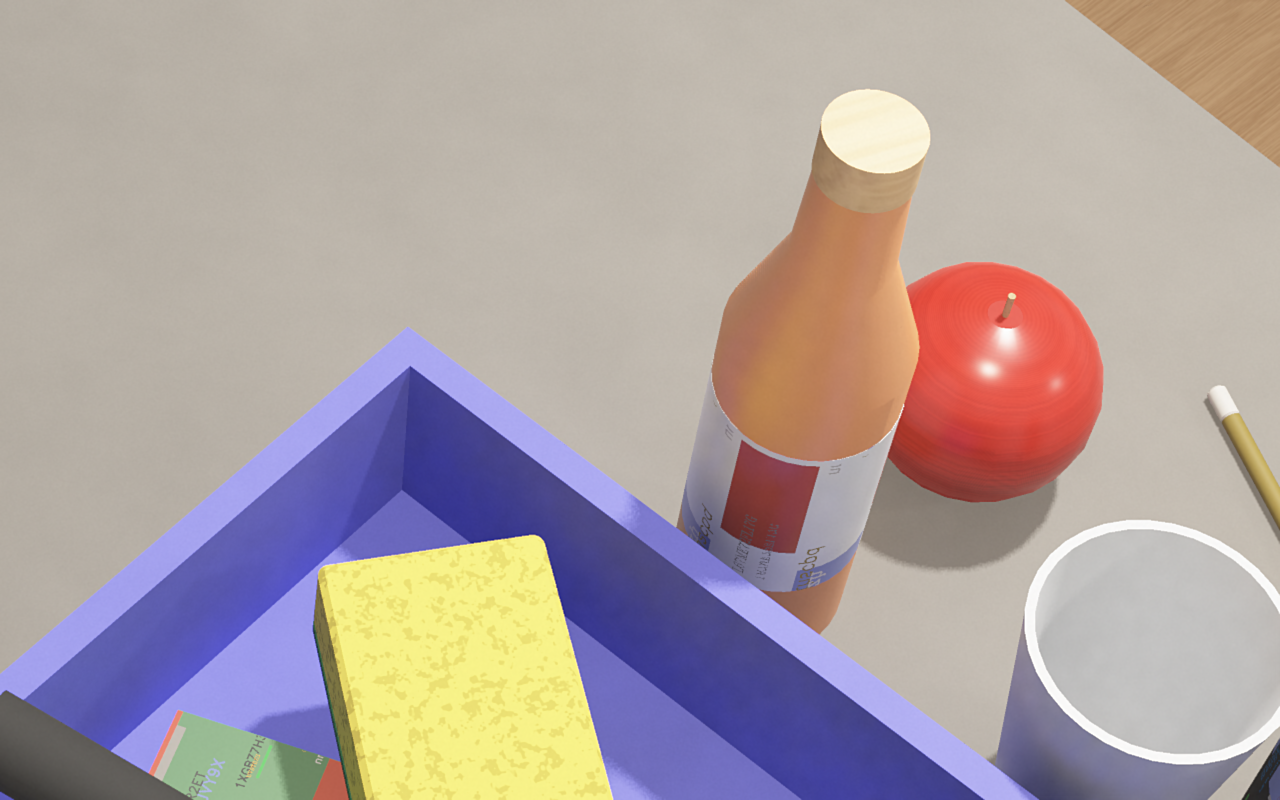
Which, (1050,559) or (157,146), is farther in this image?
(157,146)

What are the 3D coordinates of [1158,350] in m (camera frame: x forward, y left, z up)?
(1.005, -0.191, 0.018)

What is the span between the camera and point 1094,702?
894mm

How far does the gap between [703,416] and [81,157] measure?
0.950ft

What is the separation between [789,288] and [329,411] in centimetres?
16.4

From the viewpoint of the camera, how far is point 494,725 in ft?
2.624

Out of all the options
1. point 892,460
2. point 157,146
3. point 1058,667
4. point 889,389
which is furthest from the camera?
point 157,146

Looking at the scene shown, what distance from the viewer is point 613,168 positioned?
1028 mm

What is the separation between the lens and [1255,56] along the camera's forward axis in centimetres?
200.3

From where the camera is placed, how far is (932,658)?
3.010 feet

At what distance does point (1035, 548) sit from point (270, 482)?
0.275m

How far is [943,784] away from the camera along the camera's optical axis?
813 mm

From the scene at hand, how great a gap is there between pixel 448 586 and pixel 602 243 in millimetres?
220

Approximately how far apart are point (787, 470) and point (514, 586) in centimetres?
9.0

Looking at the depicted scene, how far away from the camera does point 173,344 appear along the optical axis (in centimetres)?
95.9

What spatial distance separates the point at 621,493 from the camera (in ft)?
2.796

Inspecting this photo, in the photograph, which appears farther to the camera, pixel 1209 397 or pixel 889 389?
pixel 1209 397

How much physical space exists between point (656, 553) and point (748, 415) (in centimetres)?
5.8

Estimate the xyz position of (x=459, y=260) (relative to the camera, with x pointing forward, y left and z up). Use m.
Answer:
(0.994, 0.066, 0.051)

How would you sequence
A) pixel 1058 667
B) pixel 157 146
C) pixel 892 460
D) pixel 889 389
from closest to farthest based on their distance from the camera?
pixel 889 389 → pixel 1058 667 → pixel 892 460 → pixel 157 146

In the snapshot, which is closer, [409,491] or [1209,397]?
[409,491]

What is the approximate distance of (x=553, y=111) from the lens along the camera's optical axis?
40.99 inches

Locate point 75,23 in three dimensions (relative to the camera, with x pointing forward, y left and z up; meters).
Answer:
(1.041, 0.216, 0.144)
